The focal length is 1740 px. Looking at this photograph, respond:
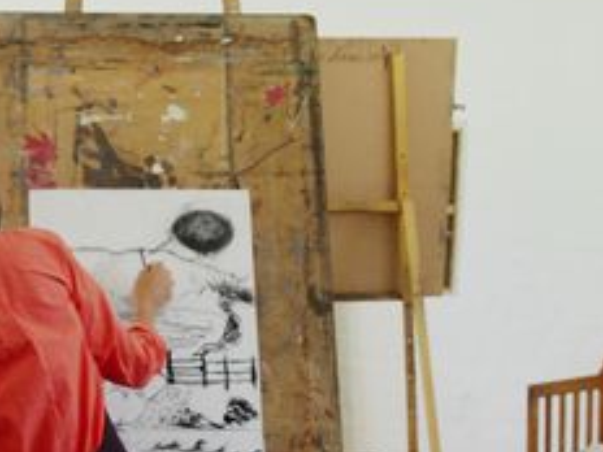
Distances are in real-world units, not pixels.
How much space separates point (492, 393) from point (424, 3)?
163 cm

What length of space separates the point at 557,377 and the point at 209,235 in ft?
12.8

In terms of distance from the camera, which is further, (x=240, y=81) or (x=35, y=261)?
(x=240, y=81)

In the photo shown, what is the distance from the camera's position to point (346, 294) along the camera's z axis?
4.73 meters

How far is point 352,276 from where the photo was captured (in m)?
4.81

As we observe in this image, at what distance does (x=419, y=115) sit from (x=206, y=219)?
1.87m

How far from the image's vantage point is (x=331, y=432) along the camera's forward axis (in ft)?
11.1

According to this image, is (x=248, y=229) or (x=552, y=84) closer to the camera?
(x=248, y=229)

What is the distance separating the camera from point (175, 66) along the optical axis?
3.49m

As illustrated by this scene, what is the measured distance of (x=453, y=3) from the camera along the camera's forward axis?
23.6 ft

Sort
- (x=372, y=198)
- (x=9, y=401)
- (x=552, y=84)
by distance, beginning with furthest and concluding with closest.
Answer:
1. (x=552, y=84)
2. (x=372, y=198)
3. (x=9, y=401)

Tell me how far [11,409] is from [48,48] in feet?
3.77

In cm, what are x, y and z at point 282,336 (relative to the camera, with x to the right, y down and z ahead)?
(-4, 22, 341)

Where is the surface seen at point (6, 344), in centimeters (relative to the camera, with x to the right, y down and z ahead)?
(-43, 17, 249)

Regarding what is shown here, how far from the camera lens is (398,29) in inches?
287

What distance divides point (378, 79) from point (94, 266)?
198 cm

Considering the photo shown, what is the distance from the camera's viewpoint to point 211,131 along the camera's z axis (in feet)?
11.4

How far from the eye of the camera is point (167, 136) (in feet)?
11.3

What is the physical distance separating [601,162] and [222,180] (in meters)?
3.69

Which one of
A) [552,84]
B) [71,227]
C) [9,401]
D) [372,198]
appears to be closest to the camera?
[9,401]

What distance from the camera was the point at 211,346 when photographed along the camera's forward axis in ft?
10.9

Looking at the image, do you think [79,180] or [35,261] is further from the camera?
[79,180]

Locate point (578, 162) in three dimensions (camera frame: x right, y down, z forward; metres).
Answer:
(1.09, -0.25, 6.94)
